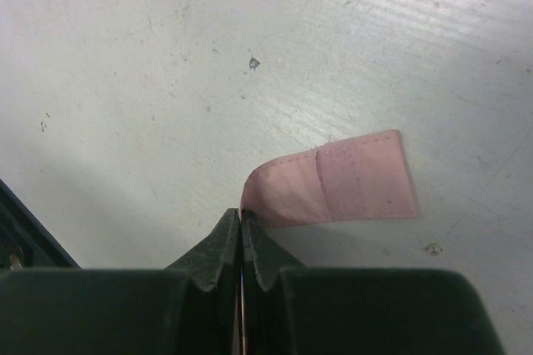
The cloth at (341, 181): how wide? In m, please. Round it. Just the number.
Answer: 0.03
